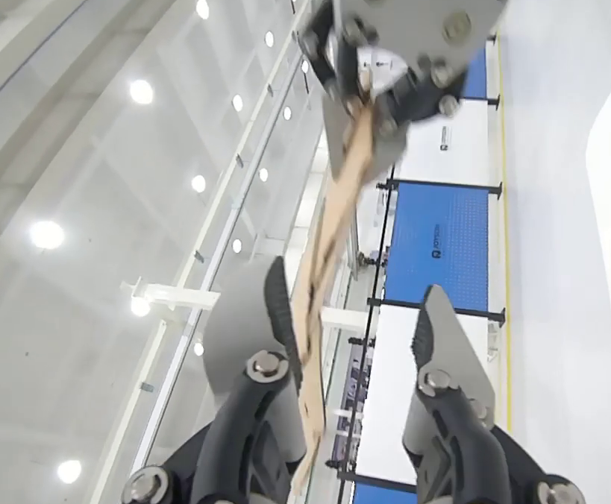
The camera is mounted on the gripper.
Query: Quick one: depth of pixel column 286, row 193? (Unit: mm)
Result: Its depth is about 6748 millimeters.
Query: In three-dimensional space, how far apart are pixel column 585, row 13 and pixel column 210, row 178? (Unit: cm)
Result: Somewhere around 446.4 centimeters.
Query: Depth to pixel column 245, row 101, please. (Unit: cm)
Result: It's roughly 590.4 centimeters from the lens.
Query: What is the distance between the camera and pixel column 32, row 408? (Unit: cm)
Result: Approximately 325.9 centimeters.
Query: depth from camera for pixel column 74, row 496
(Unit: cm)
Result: Its depth is about 352.8 centimeters.
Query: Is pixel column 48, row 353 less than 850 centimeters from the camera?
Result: Yes.
